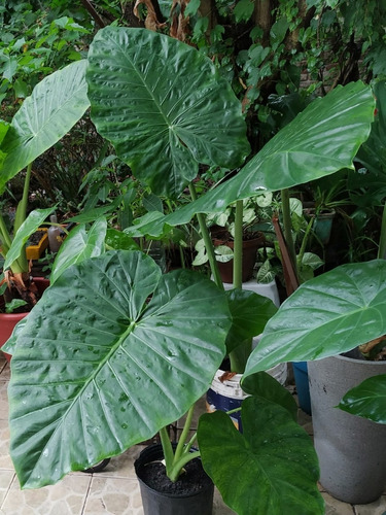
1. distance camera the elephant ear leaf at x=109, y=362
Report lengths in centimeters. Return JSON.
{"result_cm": 171.2}
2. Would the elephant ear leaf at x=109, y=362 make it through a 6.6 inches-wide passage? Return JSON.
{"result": false}
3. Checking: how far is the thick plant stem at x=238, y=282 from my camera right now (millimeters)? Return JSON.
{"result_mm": 2107}
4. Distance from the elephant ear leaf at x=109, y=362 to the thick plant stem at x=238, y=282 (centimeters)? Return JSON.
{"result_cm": 54.2}
